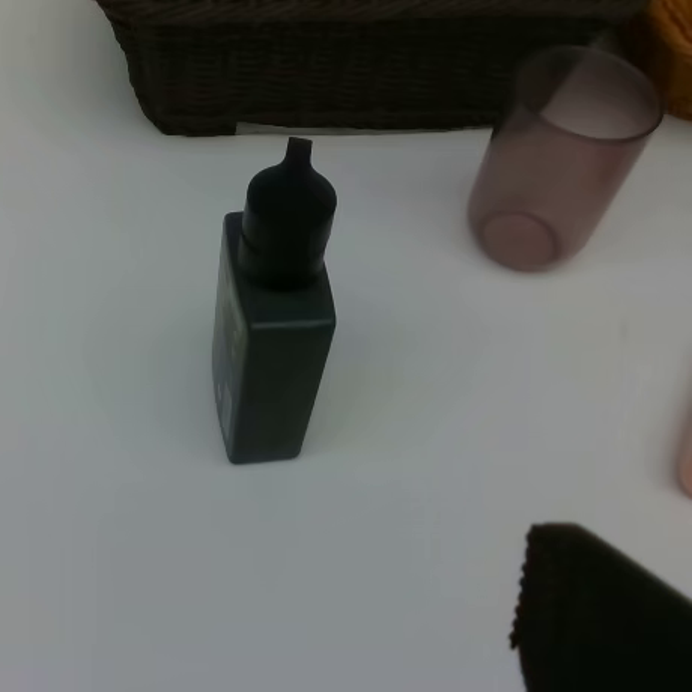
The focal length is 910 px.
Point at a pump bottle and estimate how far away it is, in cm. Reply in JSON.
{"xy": [274, 321], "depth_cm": 33.0}
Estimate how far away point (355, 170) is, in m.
0.537
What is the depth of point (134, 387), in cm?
43.5
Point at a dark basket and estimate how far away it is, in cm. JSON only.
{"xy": [361, 38], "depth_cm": 48.1}
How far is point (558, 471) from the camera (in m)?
0.421
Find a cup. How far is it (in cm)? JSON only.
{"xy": [560, 157], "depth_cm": 42.7}
